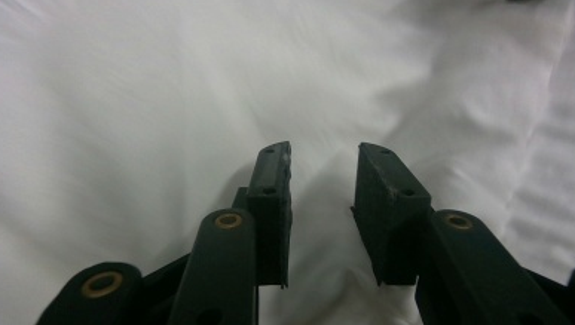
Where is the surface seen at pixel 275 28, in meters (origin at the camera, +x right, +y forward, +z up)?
(-0.007, 0.188, 0.079)

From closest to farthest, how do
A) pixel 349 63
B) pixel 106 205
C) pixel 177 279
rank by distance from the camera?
1. pixel 177 279
2. pixel 106 205
3. pixel 349 63

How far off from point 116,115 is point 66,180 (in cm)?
3.5

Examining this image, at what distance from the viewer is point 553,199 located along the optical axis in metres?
0.165

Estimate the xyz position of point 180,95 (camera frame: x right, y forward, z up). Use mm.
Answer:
(-53, 159, 33)

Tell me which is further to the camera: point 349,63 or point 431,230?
point 349,63

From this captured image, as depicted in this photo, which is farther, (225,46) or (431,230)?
(225,46)

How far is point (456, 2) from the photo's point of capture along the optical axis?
22.5 cm

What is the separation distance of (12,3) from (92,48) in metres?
0.049

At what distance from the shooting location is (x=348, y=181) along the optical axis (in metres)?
0.156

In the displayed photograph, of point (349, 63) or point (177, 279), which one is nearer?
point (177, 279)

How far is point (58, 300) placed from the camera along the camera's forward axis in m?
0.055

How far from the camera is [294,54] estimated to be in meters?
0.184

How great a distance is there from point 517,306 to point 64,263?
0.141 m

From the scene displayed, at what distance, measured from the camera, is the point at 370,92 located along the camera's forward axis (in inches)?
7.28

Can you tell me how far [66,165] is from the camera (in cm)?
13.5

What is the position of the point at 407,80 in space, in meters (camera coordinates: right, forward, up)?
(0.073, 0.193, 0.050)

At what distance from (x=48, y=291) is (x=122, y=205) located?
0.124ft

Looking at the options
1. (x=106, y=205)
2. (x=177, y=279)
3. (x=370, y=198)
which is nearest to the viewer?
(x=177, y=279)

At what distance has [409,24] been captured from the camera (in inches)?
8.38

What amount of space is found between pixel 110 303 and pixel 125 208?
0.089 m

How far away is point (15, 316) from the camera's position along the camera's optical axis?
10.9 cm

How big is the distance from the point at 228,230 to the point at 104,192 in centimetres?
9.0
